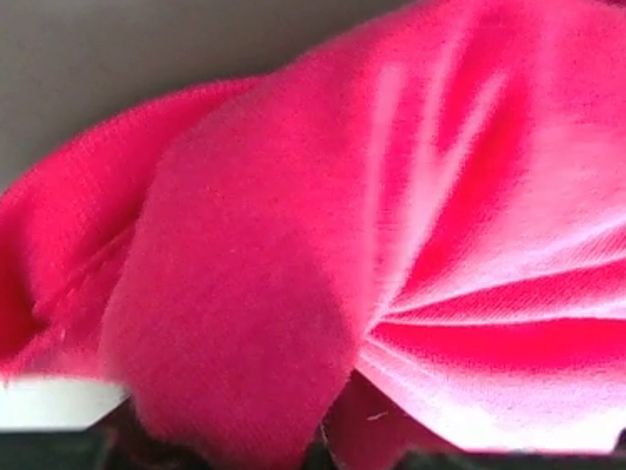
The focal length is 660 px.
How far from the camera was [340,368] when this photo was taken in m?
0.085

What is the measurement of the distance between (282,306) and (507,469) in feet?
0.171

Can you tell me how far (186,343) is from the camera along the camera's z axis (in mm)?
83

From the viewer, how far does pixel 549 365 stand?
0.454 feet

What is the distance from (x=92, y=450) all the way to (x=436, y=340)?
0.101 metres

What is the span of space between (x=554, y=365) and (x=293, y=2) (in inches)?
3.71

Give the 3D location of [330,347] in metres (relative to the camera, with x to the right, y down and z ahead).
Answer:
(0.002, 0.014, 0.084)

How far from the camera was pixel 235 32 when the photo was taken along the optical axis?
0.085 metres

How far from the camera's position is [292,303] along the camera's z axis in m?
0.083

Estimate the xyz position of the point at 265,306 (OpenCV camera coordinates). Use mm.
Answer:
(-6, 9, 83)

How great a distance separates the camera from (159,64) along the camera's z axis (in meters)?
0.084

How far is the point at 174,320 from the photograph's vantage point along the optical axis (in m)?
0.083

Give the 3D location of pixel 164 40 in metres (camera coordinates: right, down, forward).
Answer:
(-0.019, -0.025, 0.081)

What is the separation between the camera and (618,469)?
3.3cm

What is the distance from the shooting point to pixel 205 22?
8.2 cm

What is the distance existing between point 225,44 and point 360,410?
0.051 m

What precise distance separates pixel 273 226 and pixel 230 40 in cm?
2.6
